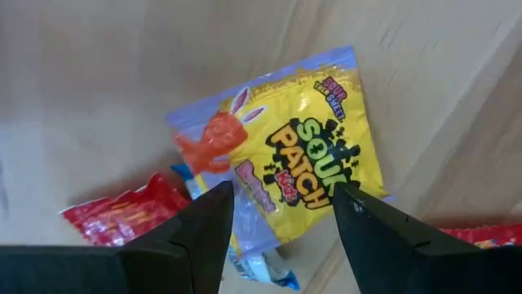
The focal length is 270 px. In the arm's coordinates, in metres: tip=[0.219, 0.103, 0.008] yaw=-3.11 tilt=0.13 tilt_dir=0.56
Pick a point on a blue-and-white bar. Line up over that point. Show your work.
Blue-and-white bar: pixel (254, 265)
Going straight down, the gripper lands at: (287, 195)
Gap right in the picture ~ -0.014 m
Gap up in the picture ~ -0.041 m
Picture right, in the arm's axes = (cos(yaw), sin(yaw)) = (cos(-3.11), sin(-3.11)) = (-1.000, -0.032)
Picture up, in the arm's axes = (-sin(yaw), cos(yaw)) = (0.032, -1.000)
Move = gap right * picture right + gap up * picture up = -0.014 * (-1.000, -0.032) + (-0.041) * (0.032, -1.000) = (0.013, 0.041) m
New position = tip + move = (0.219, 0.103) + (0.013, 0.041) = (0.232, 0.144) m
Length of the move = sqrt(0.013**2 + 0.041**2) = 0.043 m
Lined up already (within 0.02 m)? 0.043 >= 0.02, so no
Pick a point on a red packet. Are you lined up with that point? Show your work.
Red packet: pixel (122, 216)
Going straight down, the gripper lands at: (287, 195)
Gap right in the picture ~ -0.085 m
Gap up in the picture ~ -0.026 m
Picture right, in the arm's axes = (cos(yaw), sin(yaw)) = (cos(-3.11), sin(-3.11)) = (-1.000, -0.032)
Picture up, in the arm's axes = (-sin(yaw), cos(yaw)) = (0.032, -1.000)
Move = gap right * picture right + gap up * picture up = -0.085 * (-1.000, -0.032) + (-0.026) * (0.032, -1.000) = (0.084, 0.029) m
New position = tip + move = (0.219, 0.103) + (0.084, 0.029) = (0.303, 0.132) m
Length of the move = sqrt(0.084**2 + 0.029**2) = 0.089 m
Lined up (within 0.02 m)? 0.089 >= 0.02, so no
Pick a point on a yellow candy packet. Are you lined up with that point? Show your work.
Yellow candy packet: pixel (314, 163)
Going straight down, the gripper lands at: (287, 195)
Gap right in the picture ~ 0.010 m
Gap up in the picture ~ 0.013 m
Picture right, in the arm's axes = (cos(yaw), sin(yaw)) = (cos(-3.11), sin(-3.11)) = (-1.000, -0.032)
Picture up, in the arm's axes = (-sin(yaw), cos(yaw)) = (0.032, -1.000)
Move = gap right * picture right + gap up * picture up = 0.010 * (-1.000, -0.032) + 0.013 * (0.032, -1.000) = (-0.010, -0.013) m
New position = tip + move = (0.219, 0.103) + (-0.010, -0.013) = (0.209, 0.090) m
Length of the move = sqrt((-0.010)**2 + (-0.013)**2) = 0.016 m
Lined up (within 0.02 m)? 0.016 < 0.02, so yes
